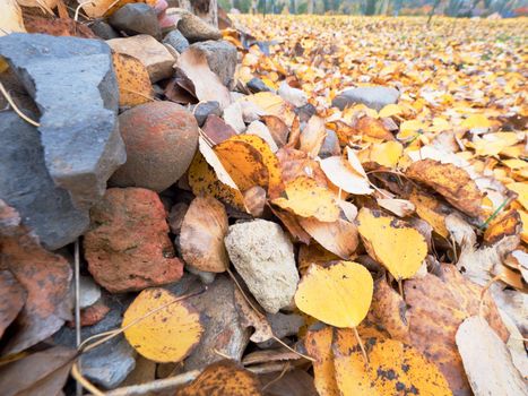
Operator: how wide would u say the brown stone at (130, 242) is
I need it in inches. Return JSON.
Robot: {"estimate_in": 2.7}
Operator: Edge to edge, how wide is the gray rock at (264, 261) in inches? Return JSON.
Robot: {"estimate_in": 1.6}
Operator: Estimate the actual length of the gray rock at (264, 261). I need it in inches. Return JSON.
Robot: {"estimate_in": 2.5}
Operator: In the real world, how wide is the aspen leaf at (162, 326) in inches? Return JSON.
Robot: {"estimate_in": 1.9}
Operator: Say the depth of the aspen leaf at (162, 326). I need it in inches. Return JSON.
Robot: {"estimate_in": 10.3}
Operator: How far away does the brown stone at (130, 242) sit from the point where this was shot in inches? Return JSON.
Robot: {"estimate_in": 10.9}
